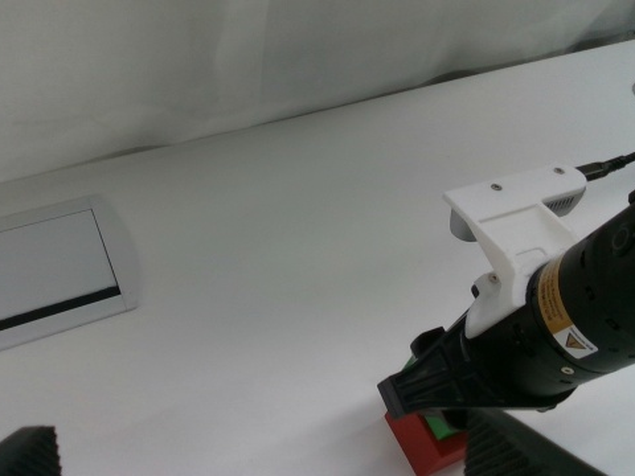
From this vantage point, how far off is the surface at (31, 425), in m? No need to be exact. 0.41 m
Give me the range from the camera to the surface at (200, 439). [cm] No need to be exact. 42 cm
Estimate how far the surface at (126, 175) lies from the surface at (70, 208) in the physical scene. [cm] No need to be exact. 6 cm
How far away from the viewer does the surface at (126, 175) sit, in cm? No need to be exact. 53 cm
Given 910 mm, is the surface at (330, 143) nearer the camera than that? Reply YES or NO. YES
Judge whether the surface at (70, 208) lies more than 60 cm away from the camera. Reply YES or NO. NO
